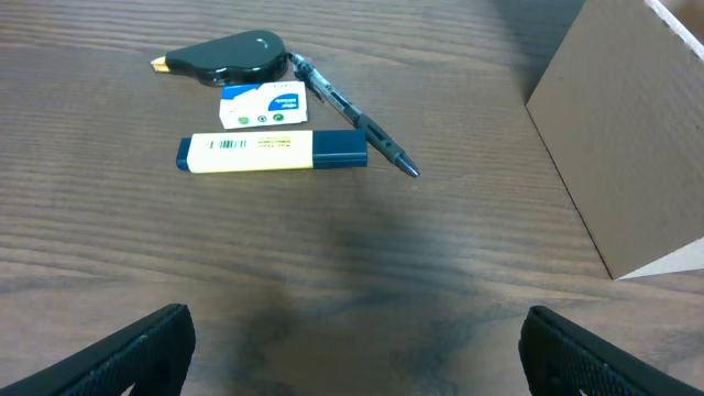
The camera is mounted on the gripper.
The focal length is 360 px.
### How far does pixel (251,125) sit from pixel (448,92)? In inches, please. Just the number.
5.7

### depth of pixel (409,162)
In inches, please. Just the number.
8.8

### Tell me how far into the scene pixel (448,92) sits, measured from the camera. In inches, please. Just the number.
10.5

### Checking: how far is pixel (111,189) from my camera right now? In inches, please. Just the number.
8.5

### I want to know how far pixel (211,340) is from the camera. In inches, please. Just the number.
6.9

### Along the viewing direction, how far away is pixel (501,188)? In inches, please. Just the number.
8.8

